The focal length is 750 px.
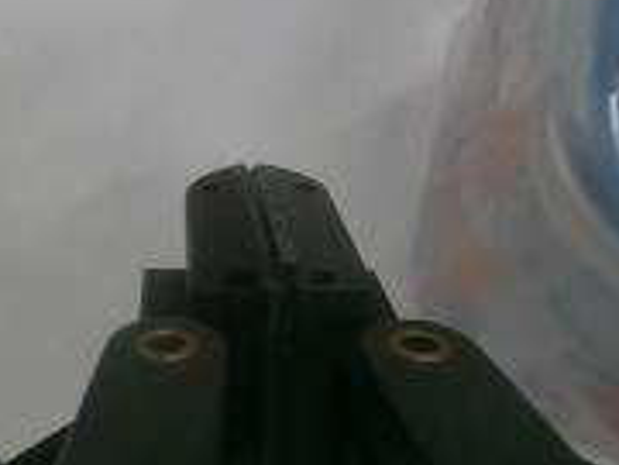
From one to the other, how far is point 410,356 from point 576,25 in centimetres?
4.8

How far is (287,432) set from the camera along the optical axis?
8.5cm

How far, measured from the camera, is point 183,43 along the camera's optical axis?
165 mm

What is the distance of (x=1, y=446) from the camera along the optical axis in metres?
0.11

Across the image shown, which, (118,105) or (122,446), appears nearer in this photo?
(122,446)

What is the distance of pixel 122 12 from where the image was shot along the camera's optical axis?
0.16 metres

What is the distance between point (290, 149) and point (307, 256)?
0.07 meters

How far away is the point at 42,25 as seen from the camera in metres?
0.15

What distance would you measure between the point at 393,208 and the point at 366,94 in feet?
0.10

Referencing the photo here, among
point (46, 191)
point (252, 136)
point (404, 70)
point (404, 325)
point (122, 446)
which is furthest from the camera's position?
point (404, 70)

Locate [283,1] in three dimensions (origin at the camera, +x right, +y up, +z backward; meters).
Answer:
(-0.007, 0.055, -0.181)

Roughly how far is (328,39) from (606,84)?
0.10 meters

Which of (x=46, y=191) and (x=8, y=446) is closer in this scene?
(x=8, y=446)

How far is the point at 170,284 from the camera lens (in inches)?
3.66

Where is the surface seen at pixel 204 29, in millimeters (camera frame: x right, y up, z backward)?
(-24, 46, -169)

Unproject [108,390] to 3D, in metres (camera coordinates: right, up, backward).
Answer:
(-0.019, -0.015, -0.068)

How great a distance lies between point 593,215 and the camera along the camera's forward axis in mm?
92

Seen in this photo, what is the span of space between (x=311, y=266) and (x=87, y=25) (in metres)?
0.10

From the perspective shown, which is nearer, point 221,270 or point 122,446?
point 122,446

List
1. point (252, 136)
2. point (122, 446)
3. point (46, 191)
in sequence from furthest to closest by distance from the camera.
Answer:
point (252, 136), point (46, 191), point (122, 446)

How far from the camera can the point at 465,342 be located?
3.20 inches

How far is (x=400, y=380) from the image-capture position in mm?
73
